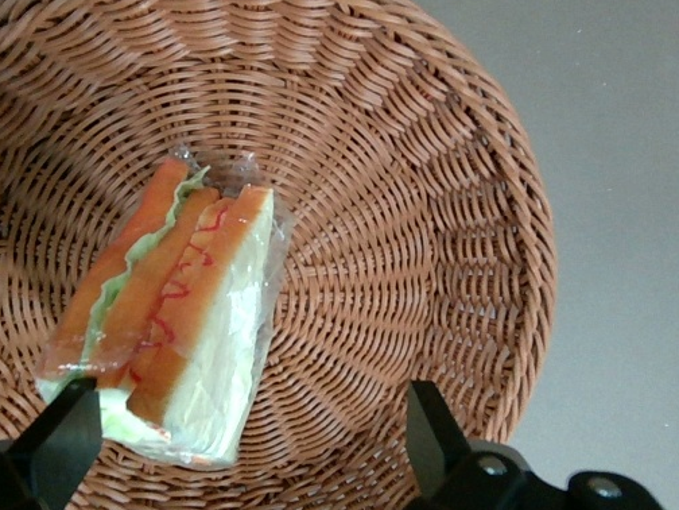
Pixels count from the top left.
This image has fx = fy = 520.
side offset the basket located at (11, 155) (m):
left 0.110
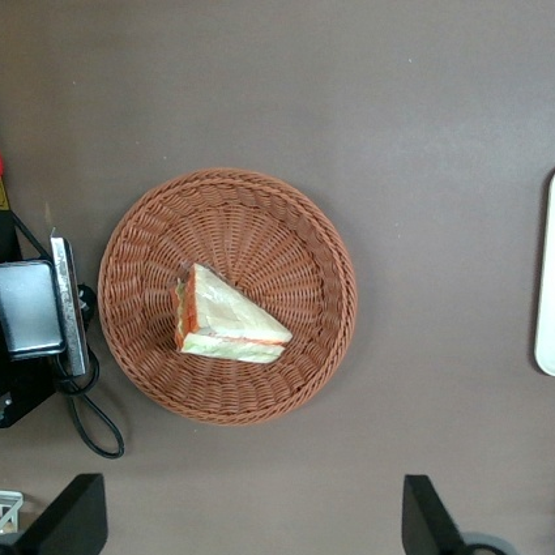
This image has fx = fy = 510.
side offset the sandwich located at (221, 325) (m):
left 0.062
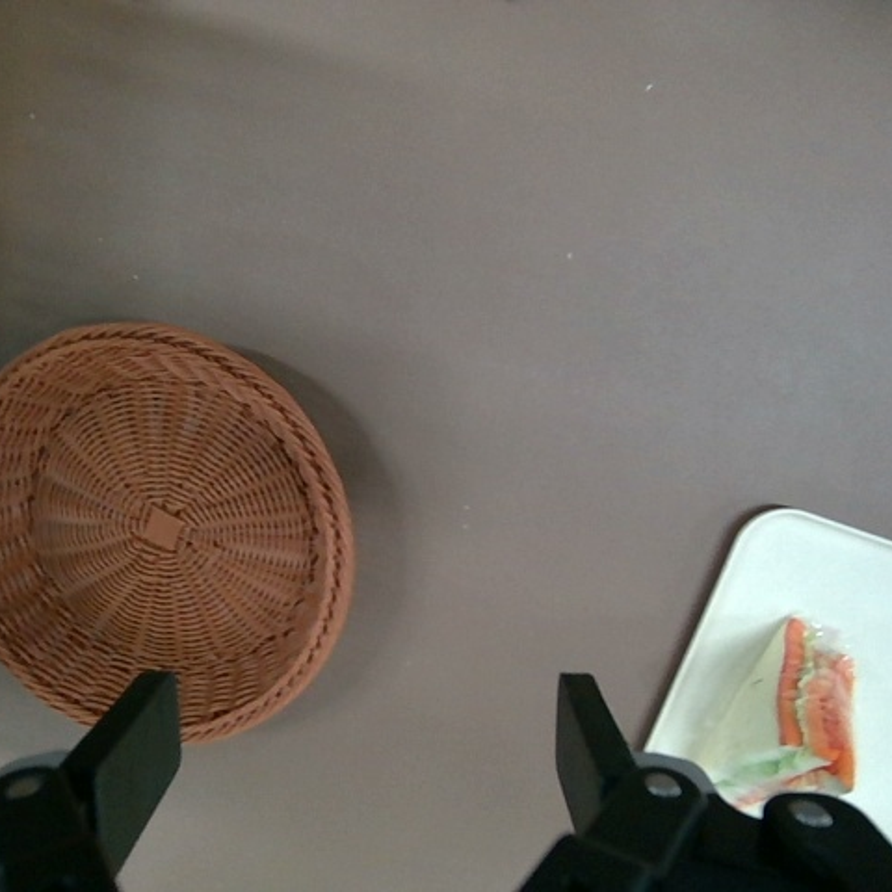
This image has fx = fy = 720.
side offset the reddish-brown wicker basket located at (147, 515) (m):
left 0.186
